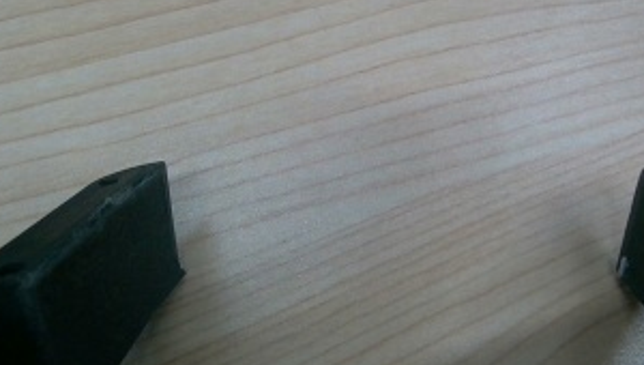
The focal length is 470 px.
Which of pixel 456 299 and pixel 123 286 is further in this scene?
pixel 456 299

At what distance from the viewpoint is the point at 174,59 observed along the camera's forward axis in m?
0.12

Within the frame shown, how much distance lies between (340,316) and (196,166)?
4.8cm

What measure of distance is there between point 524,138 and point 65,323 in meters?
0.10

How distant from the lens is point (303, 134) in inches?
4.43

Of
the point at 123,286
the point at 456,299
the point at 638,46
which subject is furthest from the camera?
the point at 638,46

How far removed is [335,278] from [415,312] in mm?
18

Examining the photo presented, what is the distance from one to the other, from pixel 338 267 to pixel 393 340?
1.9cm

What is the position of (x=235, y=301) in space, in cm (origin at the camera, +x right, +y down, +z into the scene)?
(-1.8, 2.5, 9.8)

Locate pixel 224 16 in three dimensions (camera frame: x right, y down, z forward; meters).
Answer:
(-0.026, -0.046, 0.128)

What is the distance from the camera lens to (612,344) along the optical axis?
0.09 m

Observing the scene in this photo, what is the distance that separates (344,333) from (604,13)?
11.0cm

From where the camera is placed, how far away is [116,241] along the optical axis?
7.1 cm

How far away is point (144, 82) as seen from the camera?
0.12m

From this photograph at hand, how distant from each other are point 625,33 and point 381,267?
0.306 feet

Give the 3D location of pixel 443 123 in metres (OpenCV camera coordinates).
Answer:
(0.030, -0.014, 0.112)

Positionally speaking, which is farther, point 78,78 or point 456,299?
point 78,78

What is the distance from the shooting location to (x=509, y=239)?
100 mm

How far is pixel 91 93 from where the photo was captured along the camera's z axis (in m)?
0.12

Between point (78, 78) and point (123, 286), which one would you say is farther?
point (78, 78)

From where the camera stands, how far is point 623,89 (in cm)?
11.3

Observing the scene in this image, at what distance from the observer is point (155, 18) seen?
129 mm

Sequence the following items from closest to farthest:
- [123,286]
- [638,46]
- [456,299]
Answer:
1. [123,286]
2. [456,299]
3. [638,46]
